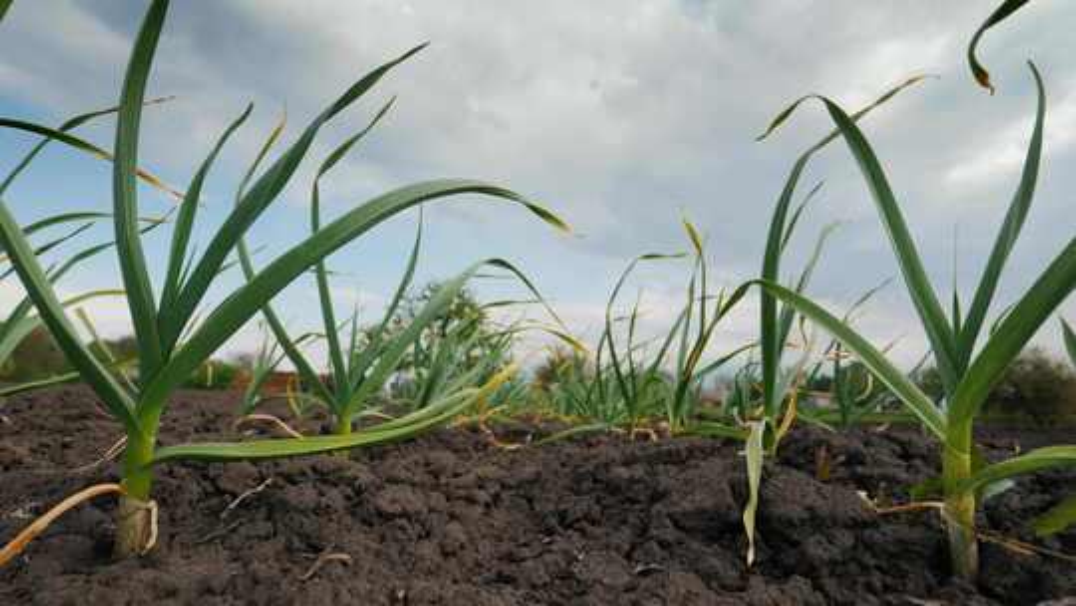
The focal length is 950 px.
Between point (407, 507) and point (1005, 345), the one that lies farther from the camera is point (407, 507).
The long green leaf at (311, 256) lies at roughly 23 in from the camera.
The estimated depth of point (351, 497) from the camera is 31 in.
The distance from point (407, 507) to the long green leaf at (311, 256) is 11 in.
